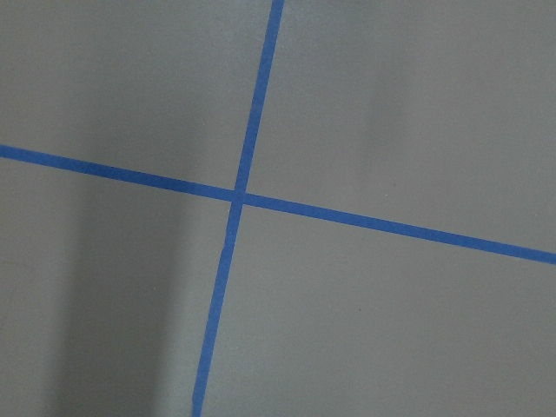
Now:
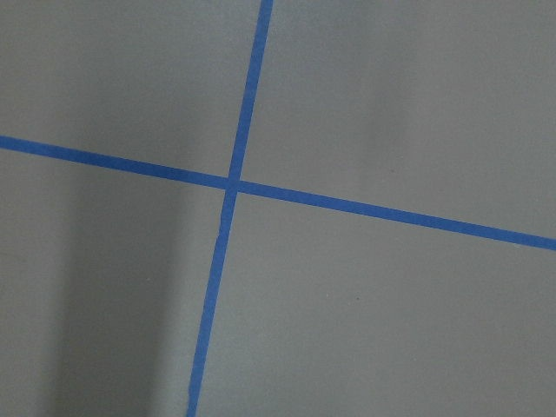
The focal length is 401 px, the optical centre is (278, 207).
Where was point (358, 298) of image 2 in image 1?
[360, 309]
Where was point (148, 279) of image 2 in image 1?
[154, 289]
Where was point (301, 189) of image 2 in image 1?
[305, 202]
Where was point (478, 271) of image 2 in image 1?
[478, 284]
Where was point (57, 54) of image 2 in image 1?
[68, 67]
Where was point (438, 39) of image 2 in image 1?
[441, 56]
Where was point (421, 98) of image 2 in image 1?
[424, 114]
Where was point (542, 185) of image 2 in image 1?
[542, 200]
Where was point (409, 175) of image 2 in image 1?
[411, 189]
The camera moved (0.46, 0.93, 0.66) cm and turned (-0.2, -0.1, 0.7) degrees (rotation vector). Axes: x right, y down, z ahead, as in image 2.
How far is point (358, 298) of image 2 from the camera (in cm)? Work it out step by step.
Match in image 1: (360, 309)
Lens distortion: small
Corrected for the turn = (360, 309) rotated by (0.2, 0.1, -0.7) degrees = (362, 307)
Disparity in y = 307 - 298 = 9 px, too small to triangulate
Estimated depth ≈ 35.6 cm
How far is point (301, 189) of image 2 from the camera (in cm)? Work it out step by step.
Match in image 1: (305, 202)
Lens distortion: small
Corrected for the turn = (305, 202) rotated by (0.2, 0.1, -0.7) degrees = (306, 200)
Disparity in y = 200 - 189 = 11 px
Pixels from centre = 200 - 207 = -7 px
Depth = (focal length * move down - pixels from centre * move ahead) / disparity = (401 * 0.93 - (-7) * 0.66) / 11 = (372.93 - (-4.62)) / 11 = 377.55 / 11 = 34.3 cm
